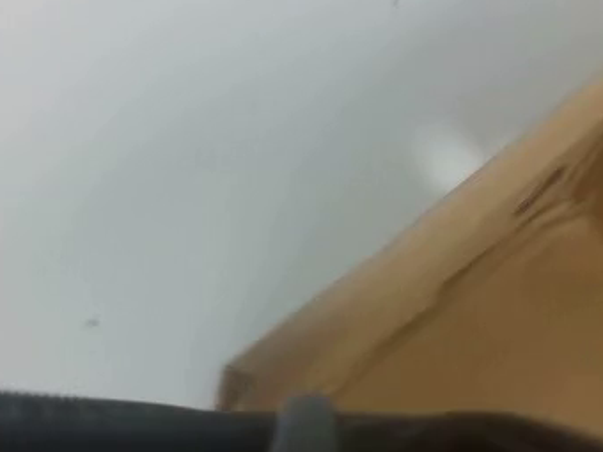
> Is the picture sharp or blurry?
It's blurry.
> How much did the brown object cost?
Can't tell from the photo.
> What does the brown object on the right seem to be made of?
It seems to be made of cardboard.
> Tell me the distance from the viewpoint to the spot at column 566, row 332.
~0.463 m
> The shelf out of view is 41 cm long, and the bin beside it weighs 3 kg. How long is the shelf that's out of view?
The shelf is 41 cm long.
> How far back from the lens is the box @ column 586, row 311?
~0.467 m
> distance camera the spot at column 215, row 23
~0.535 m
